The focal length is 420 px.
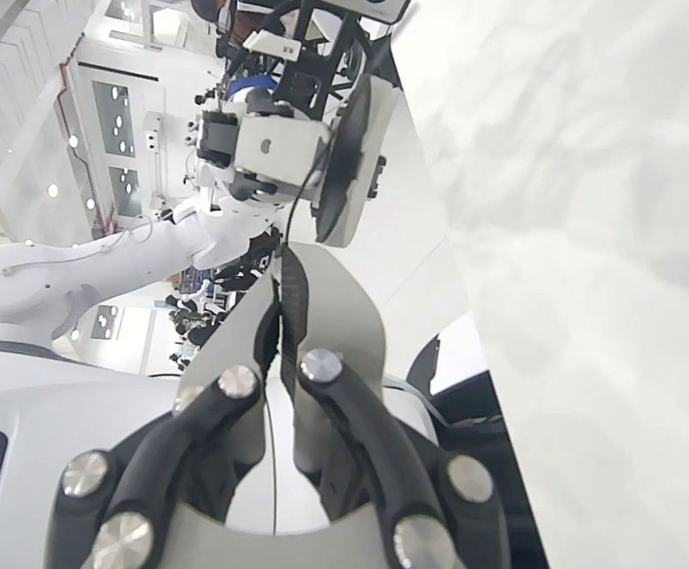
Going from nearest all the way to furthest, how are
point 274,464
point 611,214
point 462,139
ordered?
point 611,214
point 462,139
point 274,464

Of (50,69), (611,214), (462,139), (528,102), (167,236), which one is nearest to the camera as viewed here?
(611,214)

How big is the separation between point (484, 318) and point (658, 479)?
4.77 inches

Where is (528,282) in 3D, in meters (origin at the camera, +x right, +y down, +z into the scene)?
(0.109, -0.001, 0.254)

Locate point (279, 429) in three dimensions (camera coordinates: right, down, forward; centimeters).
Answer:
(-7.1, 15.7, 42.1)

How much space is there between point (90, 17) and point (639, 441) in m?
7.118

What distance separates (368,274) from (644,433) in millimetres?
2019

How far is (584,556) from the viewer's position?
0.205 meters

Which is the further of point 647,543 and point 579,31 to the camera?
point 579,31

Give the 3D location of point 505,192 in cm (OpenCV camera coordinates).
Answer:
(10.5, -6.2, 28.0)

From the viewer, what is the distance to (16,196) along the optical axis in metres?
4.591

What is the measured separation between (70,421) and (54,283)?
0.211 metres

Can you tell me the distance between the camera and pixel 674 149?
19.2cm

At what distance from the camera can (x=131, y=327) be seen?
5.162m

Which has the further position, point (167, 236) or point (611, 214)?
point (167, 236)

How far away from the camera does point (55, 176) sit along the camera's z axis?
17.189 feet

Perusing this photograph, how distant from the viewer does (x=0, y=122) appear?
13.008 feet

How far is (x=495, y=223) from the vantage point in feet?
0.941

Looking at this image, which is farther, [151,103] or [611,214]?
[151,103]

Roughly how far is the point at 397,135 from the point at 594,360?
1991 mm

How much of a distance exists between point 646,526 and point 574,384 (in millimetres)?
62

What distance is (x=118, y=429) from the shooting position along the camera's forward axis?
1.208ft

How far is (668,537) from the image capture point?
0.583 ft
